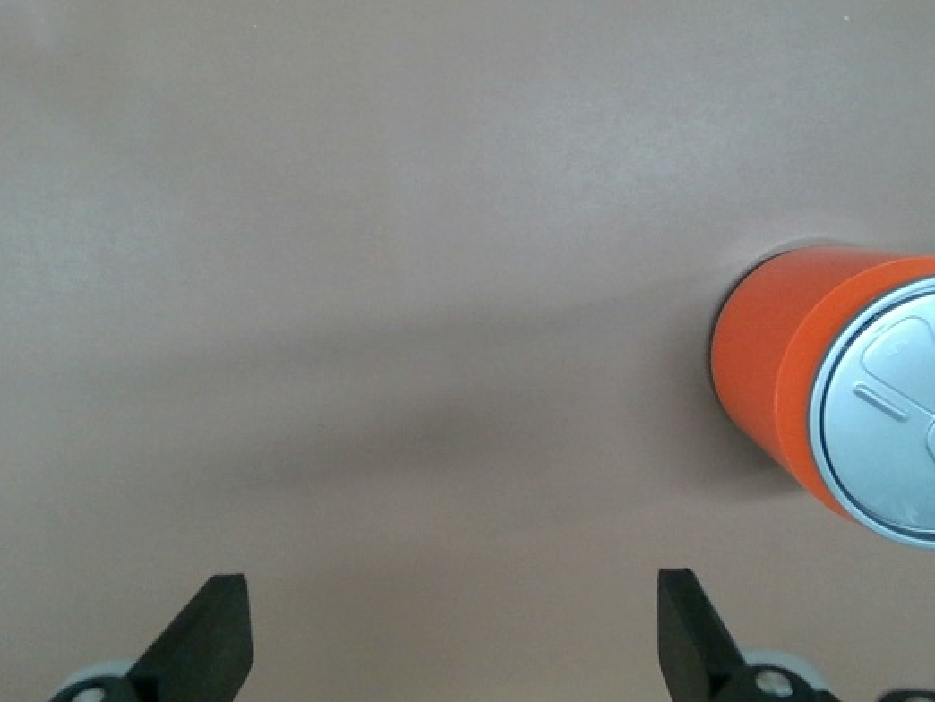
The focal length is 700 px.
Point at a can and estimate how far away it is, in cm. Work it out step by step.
Pixel: (900, 378)
Opposite edges: (890, 253), (890, 538)
Apparent size = 538 - 253 = 285 px
Physical size ≈ 17.5 cm
Depth = focal length × physical size / apparent size = 700 × 17.5 / 285 = 43.0 cm
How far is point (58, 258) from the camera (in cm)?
63.0
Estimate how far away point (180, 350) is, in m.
0.64
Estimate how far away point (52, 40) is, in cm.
60.2
